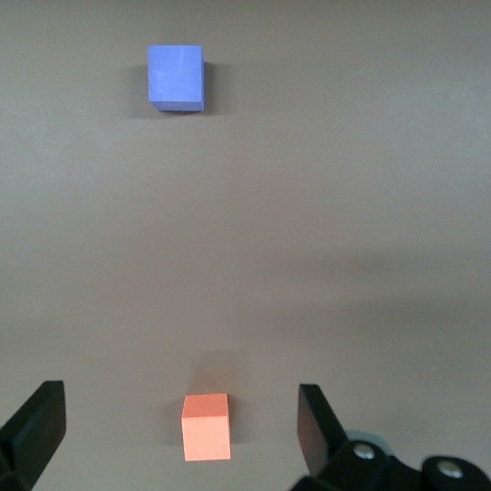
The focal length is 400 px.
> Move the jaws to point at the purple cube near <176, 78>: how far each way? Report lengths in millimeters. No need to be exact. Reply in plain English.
Move the gripper 25 mm left and 214 mm up.
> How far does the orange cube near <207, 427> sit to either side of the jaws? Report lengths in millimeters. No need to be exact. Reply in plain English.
Looks like 9 mm right.
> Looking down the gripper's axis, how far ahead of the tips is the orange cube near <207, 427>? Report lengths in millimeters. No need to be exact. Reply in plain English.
Approximately 327 mm.
